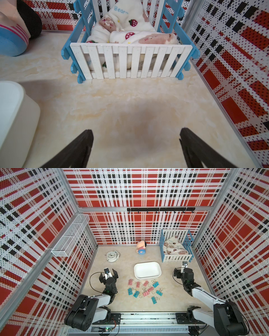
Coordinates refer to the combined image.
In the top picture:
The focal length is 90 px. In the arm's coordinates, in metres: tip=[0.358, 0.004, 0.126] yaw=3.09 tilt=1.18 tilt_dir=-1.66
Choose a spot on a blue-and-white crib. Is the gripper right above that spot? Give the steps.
Blue-and-white crib: pixel (131, 61)
Going straight down, the gripper lands at: (129, 153)
Offset right in the image ≈ -0.004 m
Offset up in the image ≈ 0.182 m
Image right, in the arm's axes = (cos(yaw), sin(yaw)) = (cos(3.09), sin(3.09)) = (-0.999, 0.052)
Image up, in the arm's axes = (-sin(yaw), cos(yaw)) = (-0.052, -0.999)
Move = offset right × image right + offset up × image up = -0.004 × (-0.999, 0.052) + 0.182 × (-0.052, -0.999) = (-0.005, -0.182) m
Target = tip + move = (0.358, 0.004) + (-0.005, -0.182) = (0.353, -0.178) m
Length of the move = √((-0.005)² + (-0.182)²) = 0.182 m
Lined up (within 0.02 m)? 0.182 ≥ 0.02, so no
